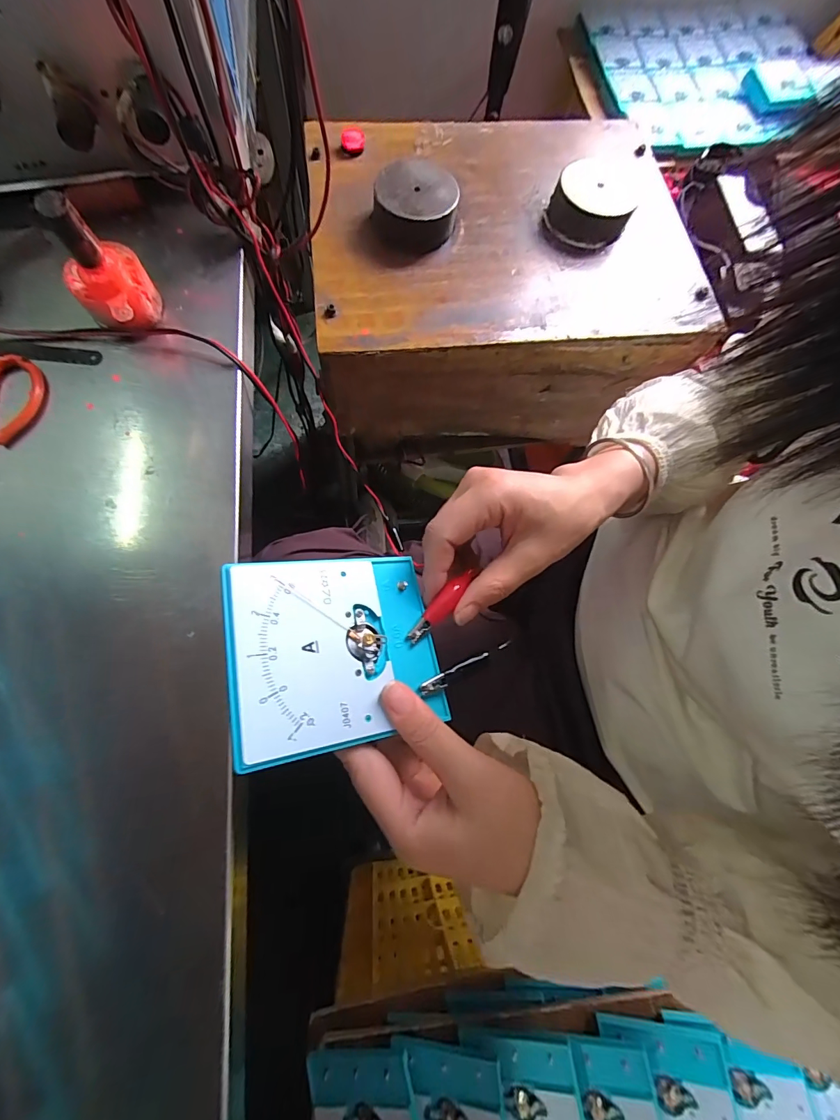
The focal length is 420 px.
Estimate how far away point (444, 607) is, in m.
0.25
